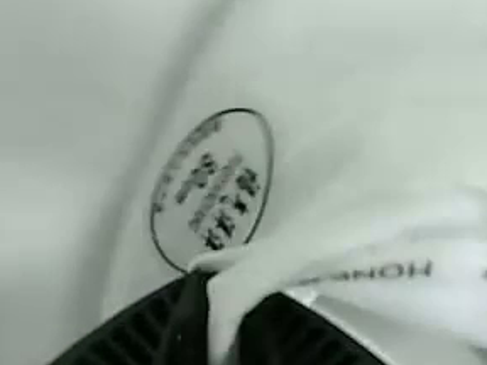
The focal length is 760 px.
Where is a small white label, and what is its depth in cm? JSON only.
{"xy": [207, 205], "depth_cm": 14.1}
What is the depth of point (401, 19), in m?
0.133
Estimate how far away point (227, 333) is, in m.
0.127
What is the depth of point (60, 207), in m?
0.148
